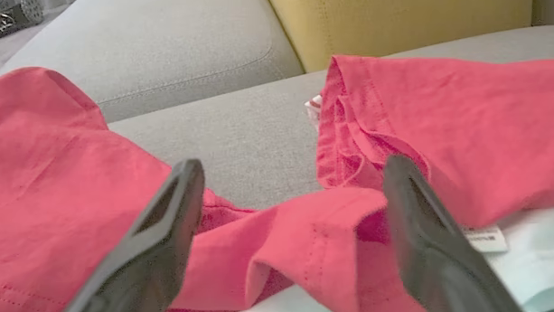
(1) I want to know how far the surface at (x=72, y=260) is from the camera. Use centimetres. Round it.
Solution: Depth: 20 centimetres.
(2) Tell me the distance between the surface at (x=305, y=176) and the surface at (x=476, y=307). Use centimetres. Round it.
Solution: Roughly 22 centimetres in a straight line.
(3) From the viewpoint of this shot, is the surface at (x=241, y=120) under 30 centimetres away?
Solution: No
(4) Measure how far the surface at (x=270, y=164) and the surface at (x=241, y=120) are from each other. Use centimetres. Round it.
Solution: Looks like 8 centimetres.
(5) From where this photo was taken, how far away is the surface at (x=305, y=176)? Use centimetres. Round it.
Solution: 28 centimetres, roughly.
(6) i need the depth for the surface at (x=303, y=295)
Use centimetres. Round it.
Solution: About 19 centimetres.
